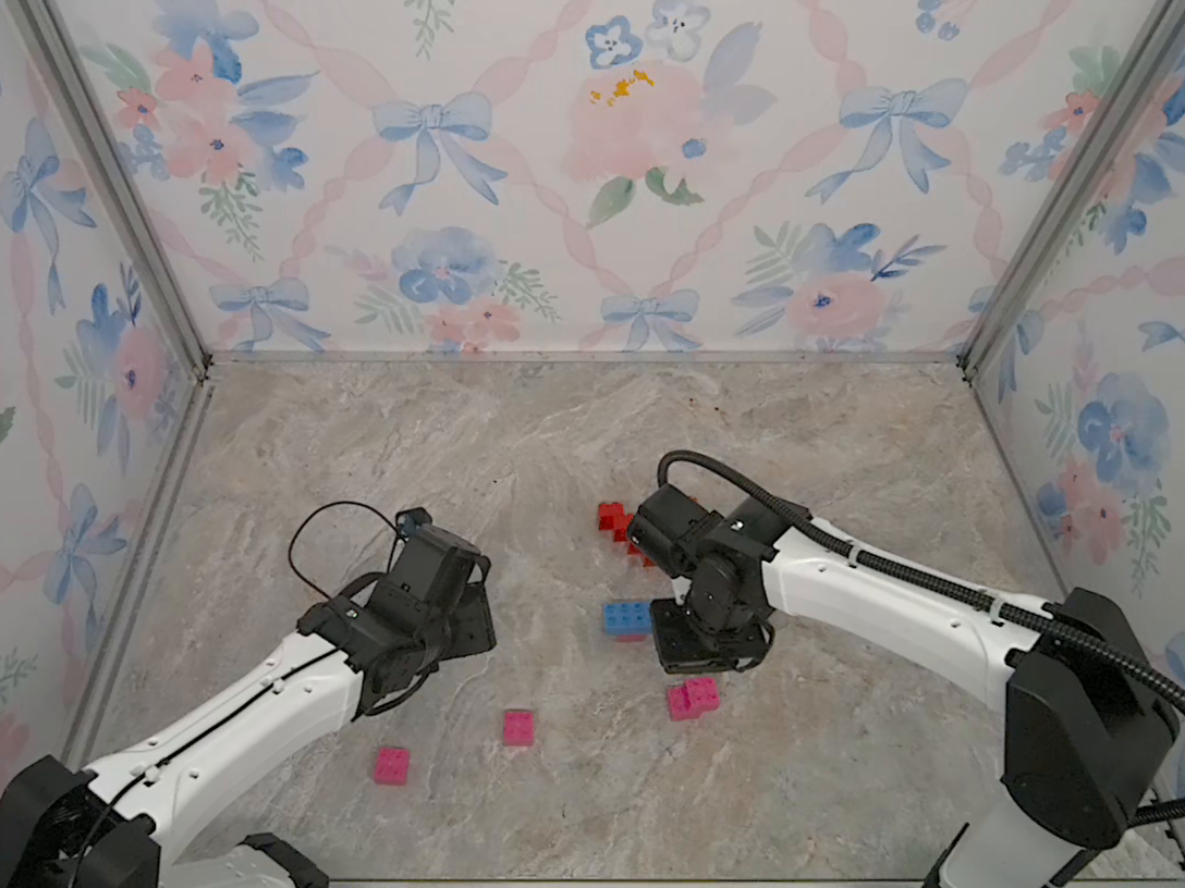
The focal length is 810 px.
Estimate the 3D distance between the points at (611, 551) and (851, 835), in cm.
39.9
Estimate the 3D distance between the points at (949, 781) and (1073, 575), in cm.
38.2
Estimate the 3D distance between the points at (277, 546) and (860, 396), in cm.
84.3
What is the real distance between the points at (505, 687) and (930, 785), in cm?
45.8
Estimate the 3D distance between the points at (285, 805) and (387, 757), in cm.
11.2
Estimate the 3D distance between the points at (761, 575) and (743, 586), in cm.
2.7
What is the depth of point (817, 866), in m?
0.80
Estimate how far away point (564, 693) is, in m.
0.91
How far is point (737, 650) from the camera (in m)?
0.76
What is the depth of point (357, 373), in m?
1.22
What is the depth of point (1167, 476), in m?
0.90
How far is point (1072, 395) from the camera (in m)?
1.05
